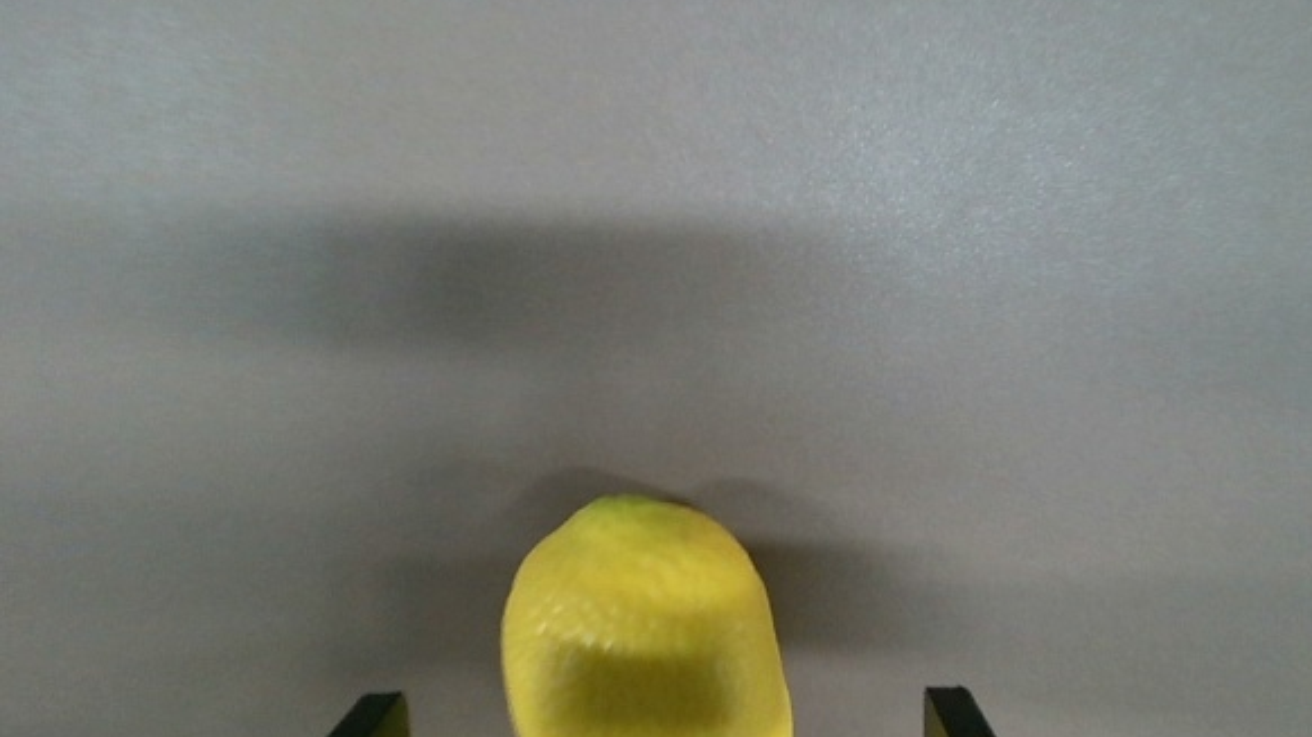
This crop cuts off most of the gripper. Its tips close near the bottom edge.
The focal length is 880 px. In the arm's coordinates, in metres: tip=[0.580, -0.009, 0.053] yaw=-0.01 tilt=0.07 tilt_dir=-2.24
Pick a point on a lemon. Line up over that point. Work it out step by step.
Lemon: pixel (648, 702)
Where the gripper would land: (678, 655)
Error right in the picture: about -0.006 m
Error up in the picture: about -0.010 m
Picture right, in the arm's axes = (cos(yaw), sin(yaw)) = (cos(-0.01), sin(-0.01)) = (1.000, -0.010)
Picture up, in the arm's axes = (-sin(yaw), cos(yaw)) = (0.010, 1.000)
Move = error right * picture right + error up * picture up = -0.006 * (1.000, -0.010) + (-0.010) * (0.010, 1.000) = (-0.006, -0.010) m
Goal = tip + move = (0.580, -0.009) + (-0.006, -0.010) = (0.574, -0.019) m
Distance to move = sqrt((-0.006)^2 + (-0.010)^2) = 0.012 m
Lined up to begin with (within 0.02 m)? 0.012 < 0.02, so yes
